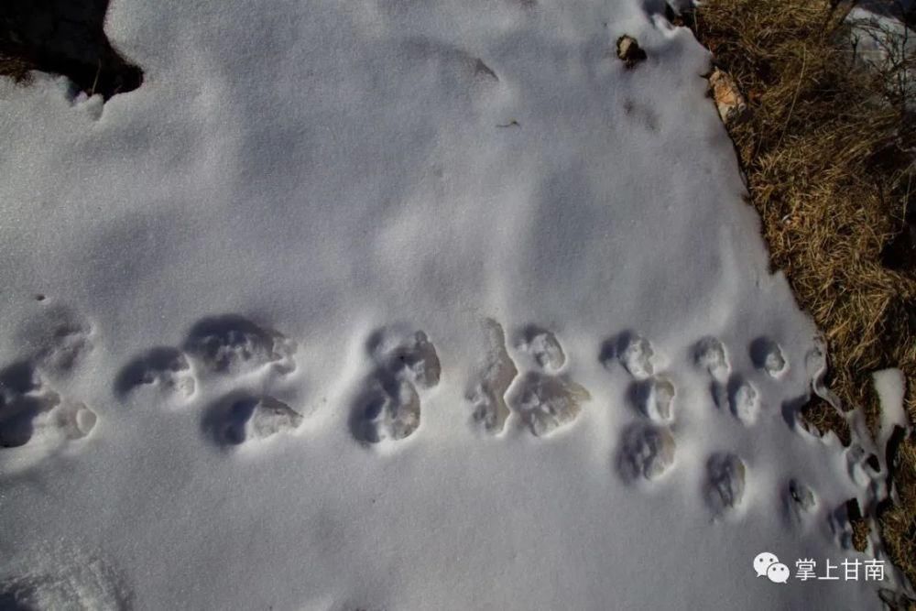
Before I go further, how long is the small rock at 727,98 (meters)?
=> 0.090 m
How far does the small rock at 727,98 lie from the point of view of this shot (meters)?
=> 1.195 m
